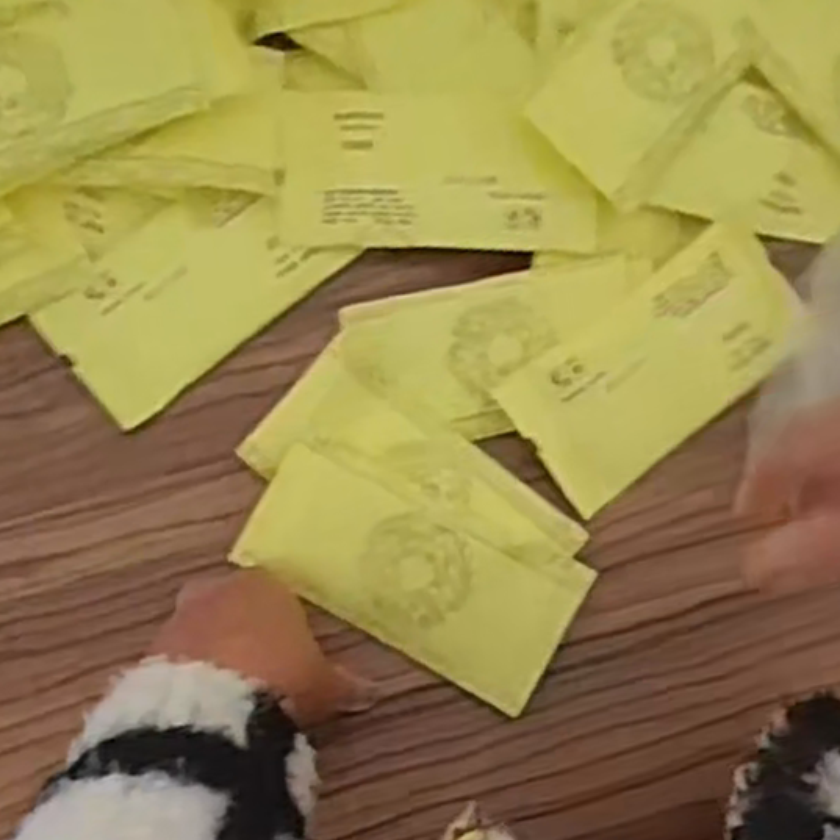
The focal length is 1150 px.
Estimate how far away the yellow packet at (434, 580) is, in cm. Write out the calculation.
Endpoints: (261, 492), (557, 651)
Physical span ≈ 17.9 cm
Apparent span = √((557 - 261)² + (651 - 492)²) = 336 px
Distance = focal length × physical span / apparent span = 1150 × 17.9 / 336 = 61.3 cm
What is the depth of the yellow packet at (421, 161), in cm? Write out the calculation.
Endpoints: (279, 187), (598, 195)
Physical span ≈ 17.6 cm
Apparent span = √((598 - 279)² + (195 - 187)²) = 319 px
Distance = focal length × physical span / apparent span = 1150 × 17.6 / 319 = 63.4 cm
